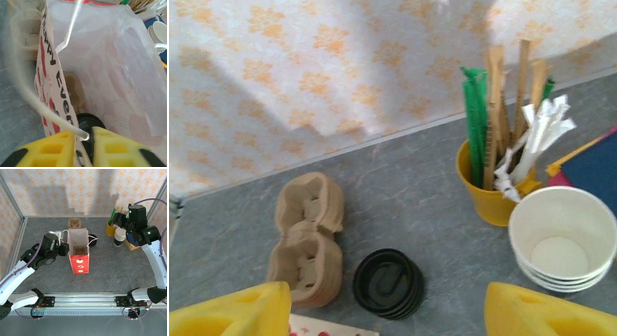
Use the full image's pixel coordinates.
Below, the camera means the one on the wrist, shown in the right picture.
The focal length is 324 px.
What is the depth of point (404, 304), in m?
0.41
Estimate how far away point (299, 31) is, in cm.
47.8
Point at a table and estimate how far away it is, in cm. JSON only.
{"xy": [410, 188], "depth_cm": 57.0}
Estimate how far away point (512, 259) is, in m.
0.45
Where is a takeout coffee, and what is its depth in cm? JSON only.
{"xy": [388, 283], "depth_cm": 44.7}
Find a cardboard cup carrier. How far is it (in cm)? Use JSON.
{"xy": [308, 245], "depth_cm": 50.9}
